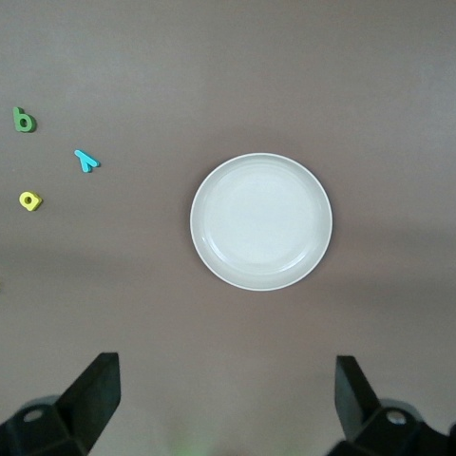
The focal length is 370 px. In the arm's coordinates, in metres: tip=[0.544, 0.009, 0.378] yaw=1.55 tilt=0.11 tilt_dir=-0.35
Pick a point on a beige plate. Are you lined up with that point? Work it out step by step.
Beige plate: at (260, 221)
Going straight down, the gripper lands at: (254, 213)
Offset right in the image: about 0.009 m
Offset up in the image: about -0.012 m
Image right, in the arm's axes = (cos(yaw), sin(yaw)) = (cos(1.55), sin(1.55)) = (0.021, 1.000)
Image up, in the arm's axes = (-sin(yaw), cos(yaw)) = (-1.000, 0.021)
Move = offset right * image right + offset up * image up = 0.009 * (0.021, 1.000) + (-0.012) * (-1.000, 0.021) = (0.012, 0.009) m
Target = tip + move = (0.544, 0.009) + (0.012, 0.009) = (0.556, 0.018) m
Length of the move = sqrt(0.012^2 + 0.009^2) = 0.015 m
Lined up (within 0.02 m)? 0.015 < 0.02, so yes
